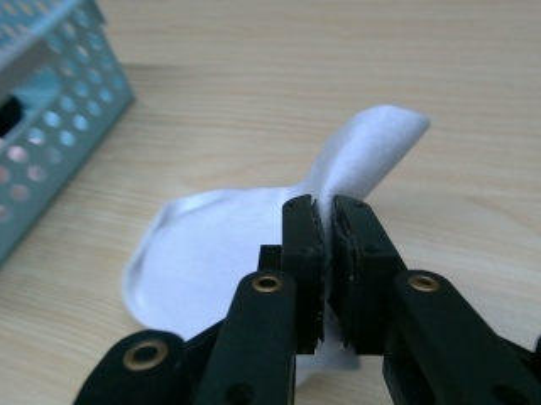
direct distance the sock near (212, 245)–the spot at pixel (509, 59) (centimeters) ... 23.4
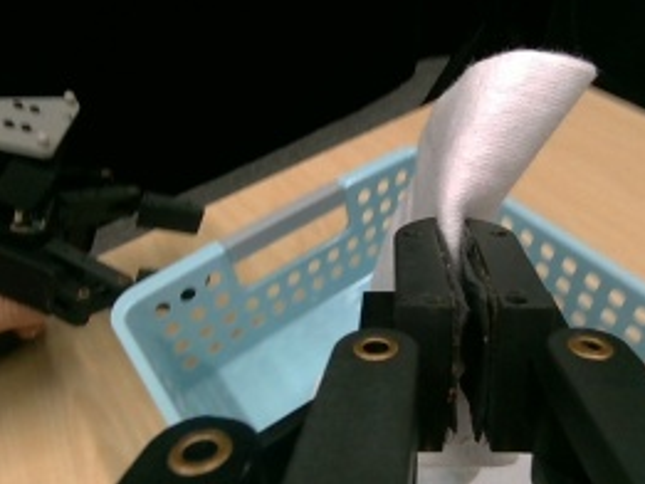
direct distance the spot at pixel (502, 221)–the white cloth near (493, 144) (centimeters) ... 21.3
